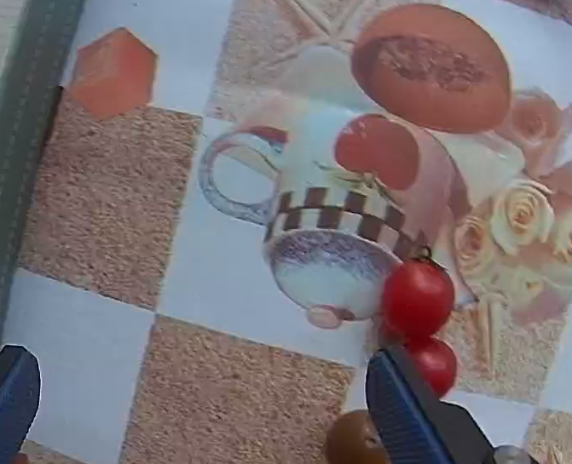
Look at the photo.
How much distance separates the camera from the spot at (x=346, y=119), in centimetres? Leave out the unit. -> 15.7
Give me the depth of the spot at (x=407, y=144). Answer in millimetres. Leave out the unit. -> 157
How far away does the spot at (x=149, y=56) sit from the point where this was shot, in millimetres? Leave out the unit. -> 160
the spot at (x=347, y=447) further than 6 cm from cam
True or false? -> True
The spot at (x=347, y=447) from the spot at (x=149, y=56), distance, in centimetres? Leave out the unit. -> 13.6
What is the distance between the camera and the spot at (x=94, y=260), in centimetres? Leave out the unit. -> 16.2
